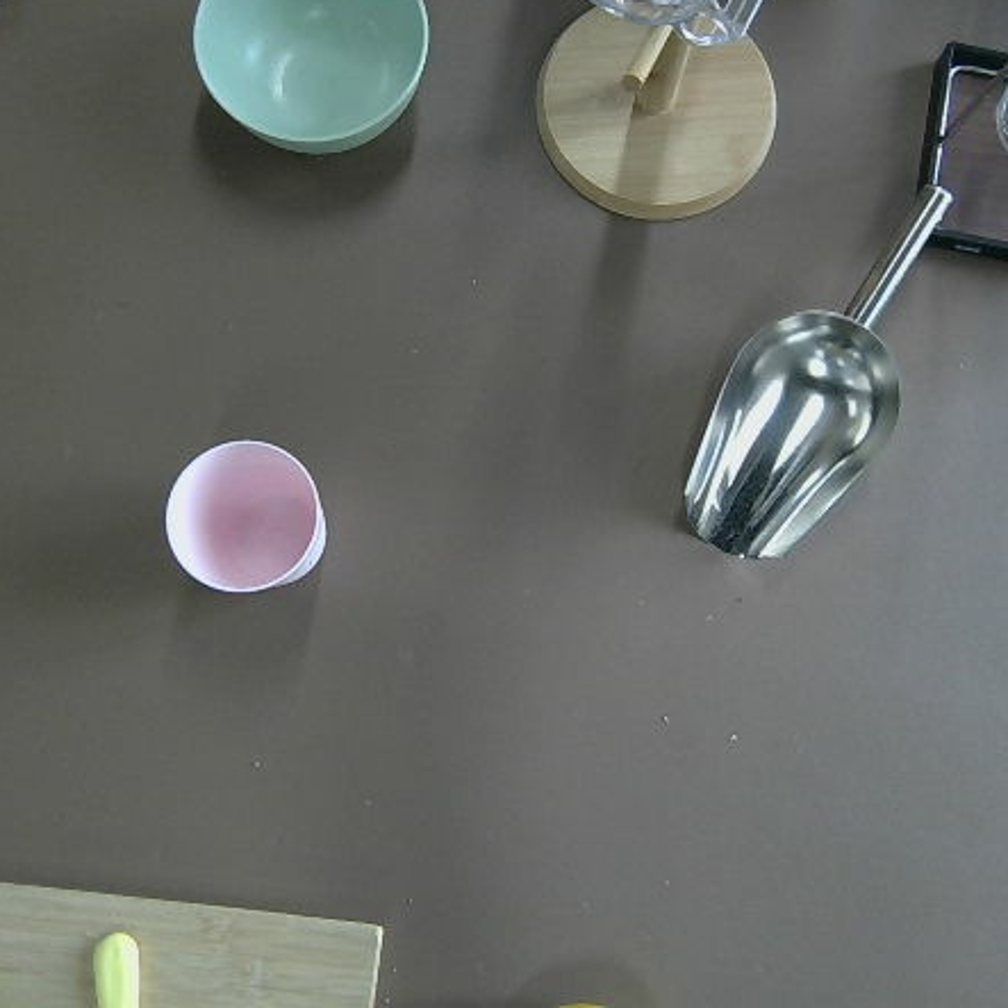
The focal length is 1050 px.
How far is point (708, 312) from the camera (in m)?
0.641
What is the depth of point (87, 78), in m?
0.654
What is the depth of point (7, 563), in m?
0.598
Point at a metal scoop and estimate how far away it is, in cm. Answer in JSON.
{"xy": [806, 406], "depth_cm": 60.5}
